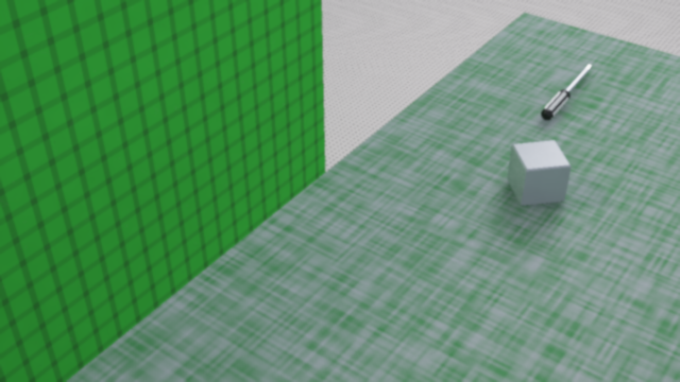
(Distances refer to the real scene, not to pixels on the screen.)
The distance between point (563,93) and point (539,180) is 0.182 m.
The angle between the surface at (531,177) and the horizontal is 90°.
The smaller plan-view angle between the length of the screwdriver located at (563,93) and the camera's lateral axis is 56°.
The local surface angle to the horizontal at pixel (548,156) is 0°.
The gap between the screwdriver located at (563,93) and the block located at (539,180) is 0.093 m.
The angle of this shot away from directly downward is 52°.
